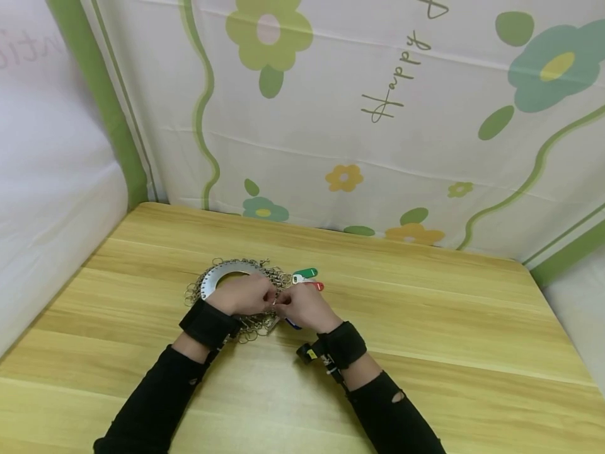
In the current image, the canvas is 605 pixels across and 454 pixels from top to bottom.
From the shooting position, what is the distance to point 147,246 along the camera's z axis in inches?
24.74

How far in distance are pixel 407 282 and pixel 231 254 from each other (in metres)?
0.397

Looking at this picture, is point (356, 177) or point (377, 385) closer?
point (377, 385)

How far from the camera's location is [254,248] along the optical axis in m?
0.678

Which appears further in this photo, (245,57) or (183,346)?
(245,57)

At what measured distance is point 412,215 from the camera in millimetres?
684

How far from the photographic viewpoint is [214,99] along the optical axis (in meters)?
0.517

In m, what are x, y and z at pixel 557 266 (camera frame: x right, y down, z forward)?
(0.645, 0.112, 0.767)

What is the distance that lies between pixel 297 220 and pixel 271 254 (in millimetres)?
132

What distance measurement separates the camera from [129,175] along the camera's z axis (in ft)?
2.052

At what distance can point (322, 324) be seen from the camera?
42.9 cm

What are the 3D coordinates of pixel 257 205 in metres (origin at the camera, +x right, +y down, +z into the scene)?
(-0.109, -0.058, 0.699)

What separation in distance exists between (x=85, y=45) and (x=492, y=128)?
668 millimetres

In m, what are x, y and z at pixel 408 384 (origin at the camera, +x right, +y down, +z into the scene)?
(0.174, 0.289, 0.490)

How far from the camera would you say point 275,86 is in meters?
0.477

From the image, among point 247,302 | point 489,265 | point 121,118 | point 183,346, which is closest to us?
point 183,346

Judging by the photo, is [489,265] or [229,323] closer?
[229,323]

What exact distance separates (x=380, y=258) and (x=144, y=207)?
60.0cm

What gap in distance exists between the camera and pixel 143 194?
72.9cm

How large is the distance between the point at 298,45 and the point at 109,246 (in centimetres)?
56.1

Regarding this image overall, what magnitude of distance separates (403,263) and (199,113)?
1.866 ft

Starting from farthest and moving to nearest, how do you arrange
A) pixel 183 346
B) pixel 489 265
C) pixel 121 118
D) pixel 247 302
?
pixel 489 265 → pixel 121 118 → pixel 247 302 → pixel 183 346

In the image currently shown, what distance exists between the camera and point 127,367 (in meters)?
0.450
